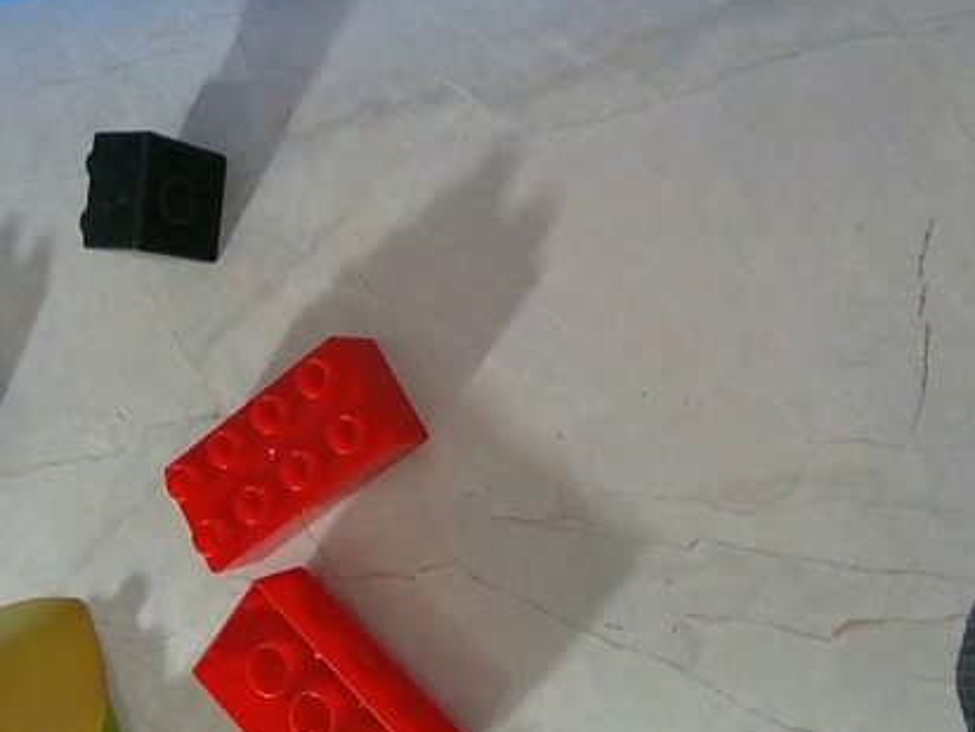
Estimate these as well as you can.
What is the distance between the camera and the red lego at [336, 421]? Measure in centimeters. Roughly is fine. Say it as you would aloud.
Twenty-two centimetres.
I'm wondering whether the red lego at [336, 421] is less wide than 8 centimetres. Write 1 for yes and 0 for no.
1
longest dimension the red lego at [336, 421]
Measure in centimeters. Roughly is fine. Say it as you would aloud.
Seven centimetres.
